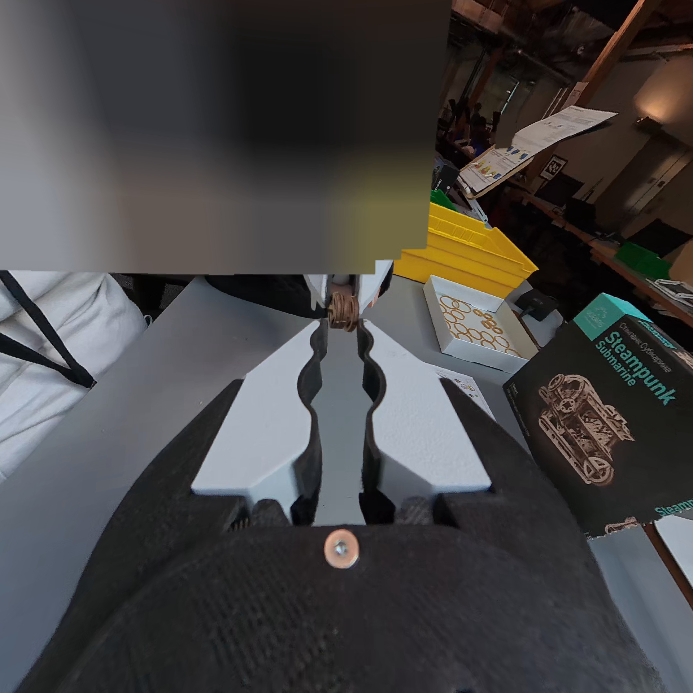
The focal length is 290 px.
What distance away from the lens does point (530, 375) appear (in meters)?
0.384

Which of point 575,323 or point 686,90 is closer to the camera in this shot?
point 575,323

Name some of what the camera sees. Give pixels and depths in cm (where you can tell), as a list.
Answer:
- black model box [607, 405]: 28.3 cm
- instruction sheet [461, 382]

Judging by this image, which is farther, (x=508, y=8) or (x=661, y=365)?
(x=508, y=8)

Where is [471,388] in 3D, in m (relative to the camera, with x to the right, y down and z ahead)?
(0.171, 0.057, 0.397)

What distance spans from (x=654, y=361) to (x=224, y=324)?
0.423 meters

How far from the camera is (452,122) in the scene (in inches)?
196.51

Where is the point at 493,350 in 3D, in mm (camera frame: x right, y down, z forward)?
(217, 6, 431)

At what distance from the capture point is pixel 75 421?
0.719ft

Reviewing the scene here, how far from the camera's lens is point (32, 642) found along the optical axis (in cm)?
14.5

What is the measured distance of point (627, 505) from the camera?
248mm

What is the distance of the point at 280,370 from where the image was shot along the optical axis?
3.87 inches

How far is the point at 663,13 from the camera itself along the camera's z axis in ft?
13.097

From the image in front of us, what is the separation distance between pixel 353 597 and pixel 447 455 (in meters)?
0.037

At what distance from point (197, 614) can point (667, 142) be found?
26.777 ft

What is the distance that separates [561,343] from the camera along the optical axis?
0.351m

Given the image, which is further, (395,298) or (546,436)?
(395,298)

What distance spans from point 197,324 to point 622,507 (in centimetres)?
44.3
